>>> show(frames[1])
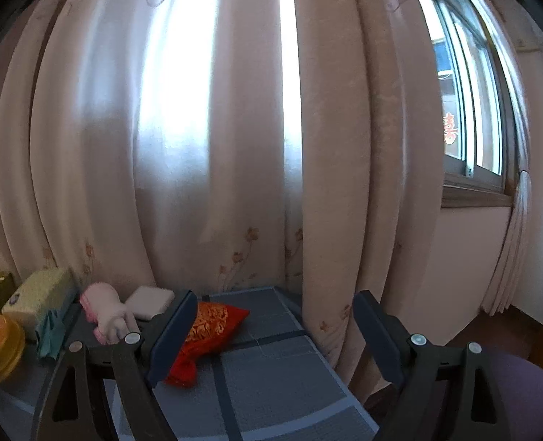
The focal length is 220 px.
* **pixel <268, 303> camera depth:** 0.283 m.
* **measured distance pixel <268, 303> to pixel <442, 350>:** 0.249 m.
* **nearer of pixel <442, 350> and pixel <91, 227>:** Pixel <442, 350>.
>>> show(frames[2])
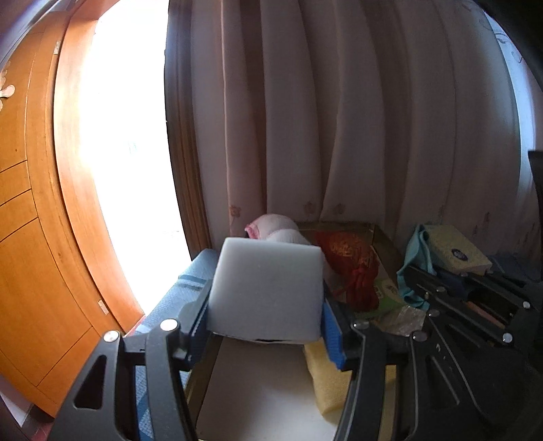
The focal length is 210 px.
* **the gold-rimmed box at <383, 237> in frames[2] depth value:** 0.276 m.
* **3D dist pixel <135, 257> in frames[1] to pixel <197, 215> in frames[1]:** 0.102 m.
